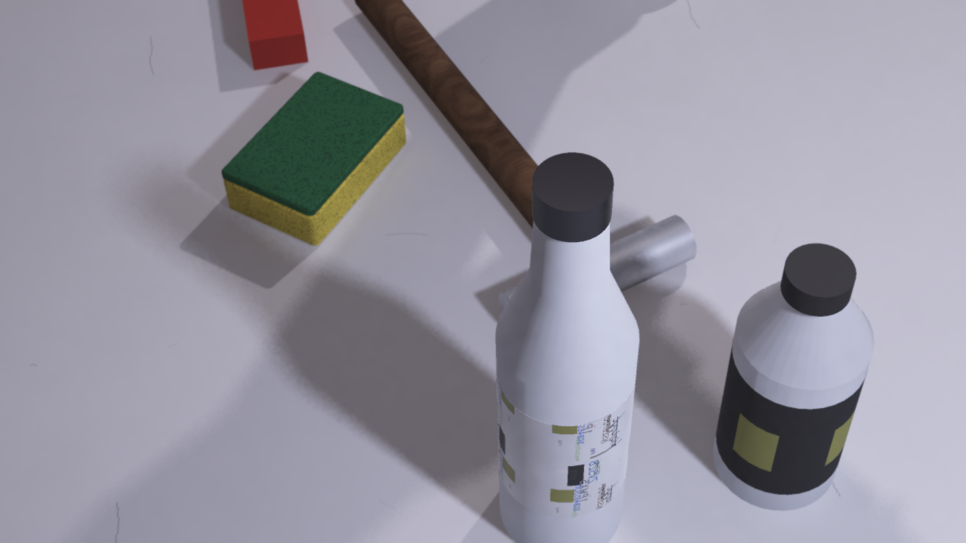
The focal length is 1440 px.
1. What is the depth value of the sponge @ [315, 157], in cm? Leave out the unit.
81.9
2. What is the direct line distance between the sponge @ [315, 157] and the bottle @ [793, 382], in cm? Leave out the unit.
32.2
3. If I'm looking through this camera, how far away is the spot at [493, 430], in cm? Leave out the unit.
73.6
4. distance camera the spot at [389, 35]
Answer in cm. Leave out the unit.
90.5
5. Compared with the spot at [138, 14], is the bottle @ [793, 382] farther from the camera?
no
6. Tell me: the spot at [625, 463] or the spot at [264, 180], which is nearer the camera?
spot at [625, 463]
